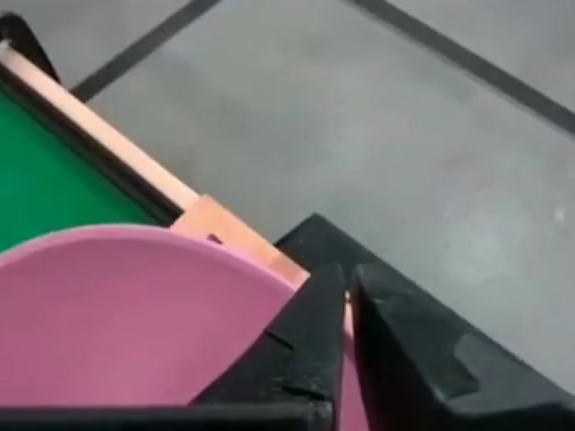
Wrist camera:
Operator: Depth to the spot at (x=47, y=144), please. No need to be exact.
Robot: 54 centimetres
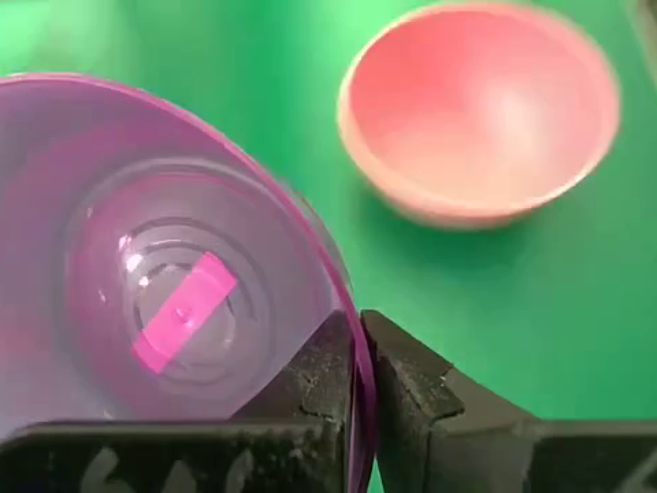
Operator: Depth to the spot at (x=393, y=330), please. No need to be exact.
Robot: 9 centimetres
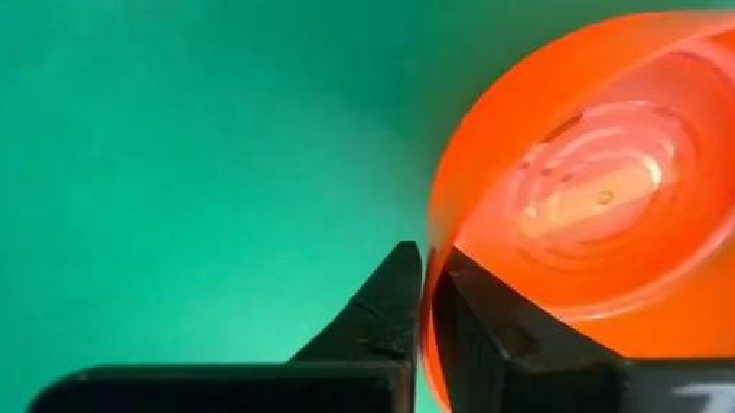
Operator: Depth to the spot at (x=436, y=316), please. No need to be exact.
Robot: 10 centimetres
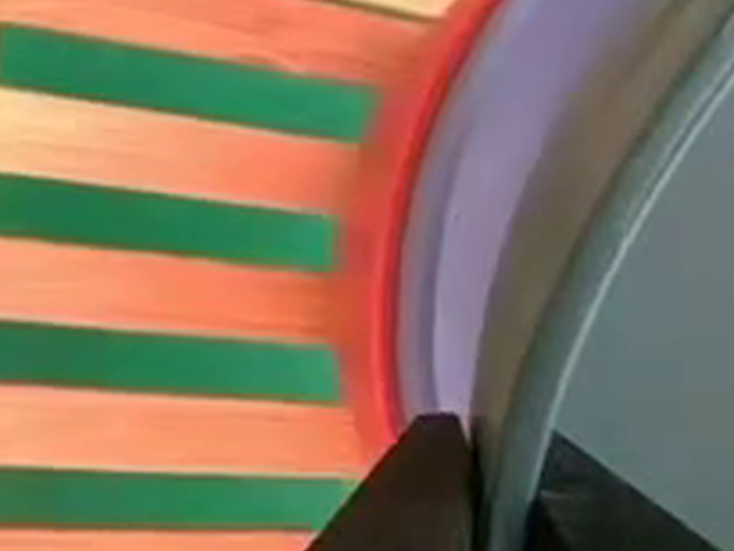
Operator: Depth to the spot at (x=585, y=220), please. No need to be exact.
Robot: 9 centimetres
